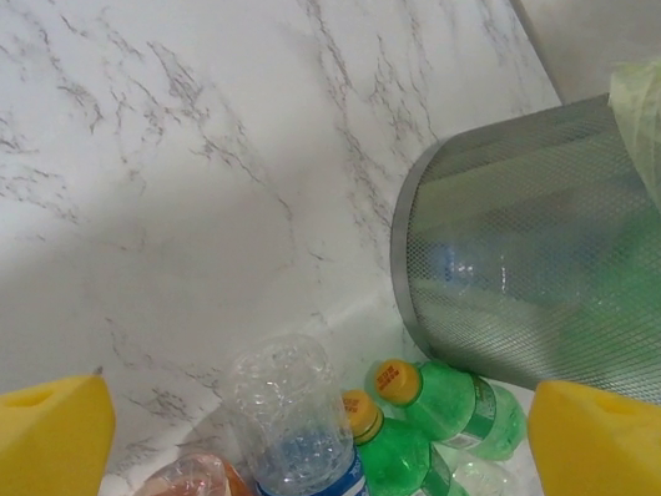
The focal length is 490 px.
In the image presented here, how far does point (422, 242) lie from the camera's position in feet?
1.189

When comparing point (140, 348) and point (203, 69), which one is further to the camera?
point (203, 69)

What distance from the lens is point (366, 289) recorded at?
0.371 m

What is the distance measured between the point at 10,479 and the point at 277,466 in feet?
0.756

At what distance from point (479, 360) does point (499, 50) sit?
315mm

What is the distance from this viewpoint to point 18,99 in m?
0.223

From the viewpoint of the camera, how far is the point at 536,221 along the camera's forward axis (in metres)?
0.291

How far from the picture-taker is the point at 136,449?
25.8cm

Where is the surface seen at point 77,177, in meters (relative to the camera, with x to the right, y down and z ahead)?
(-0.127, -0.035, 0.240)

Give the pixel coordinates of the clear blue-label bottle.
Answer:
(298, 446)

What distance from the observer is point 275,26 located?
318 millimetres

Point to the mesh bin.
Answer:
(529, 292)

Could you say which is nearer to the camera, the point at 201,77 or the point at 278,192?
the point at 201,77

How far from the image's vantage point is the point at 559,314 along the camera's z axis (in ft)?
0.938

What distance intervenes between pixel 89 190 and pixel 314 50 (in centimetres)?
18.2

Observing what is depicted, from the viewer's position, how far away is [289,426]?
0.296 metres

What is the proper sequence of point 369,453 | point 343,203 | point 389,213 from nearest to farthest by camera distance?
point 369,453, point 343,203, point 389,213

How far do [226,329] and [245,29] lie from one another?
0.187 m

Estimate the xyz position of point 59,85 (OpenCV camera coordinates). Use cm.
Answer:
(-13.4, -8.0, 23.5)
